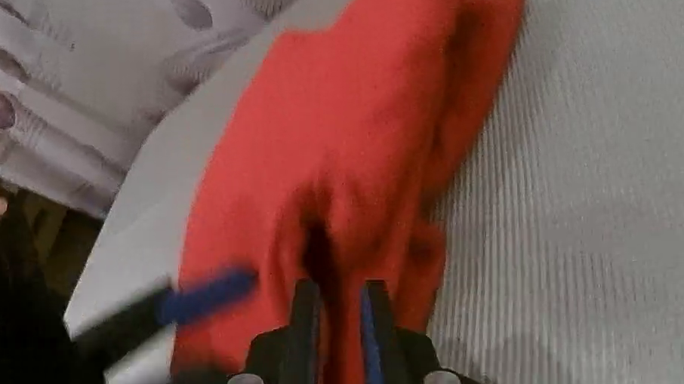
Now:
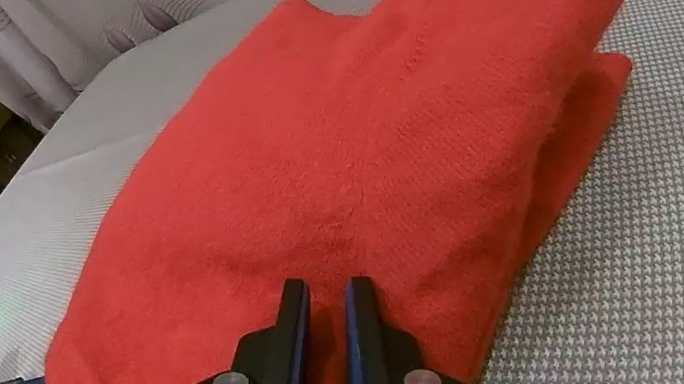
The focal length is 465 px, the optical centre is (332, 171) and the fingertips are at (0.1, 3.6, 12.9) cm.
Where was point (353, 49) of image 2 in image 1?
[326, 63]
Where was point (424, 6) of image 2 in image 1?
[365, 10]
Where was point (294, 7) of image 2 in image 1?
[288, 39]
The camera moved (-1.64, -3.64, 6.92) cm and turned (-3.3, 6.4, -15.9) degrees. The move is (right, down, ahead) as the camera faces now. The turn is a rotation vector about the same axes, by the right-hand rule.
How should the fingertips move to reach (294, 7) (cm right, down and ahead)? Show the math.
In image 1: (288, 39)
Lens distortion: too large to triangulate
Estimated depth ≈ 26.5 cm
Right of the camera ≈ -2.3 cm
Down from the camera ≈ -9.8 cm
From the fingertips = (right, down, depth) - fingertips = (-2.3, -9.8, 26.5) - (0.1, 3.6, 12.9) = (-2.4, -13.4, 13.6) cm
Between the fingers? no
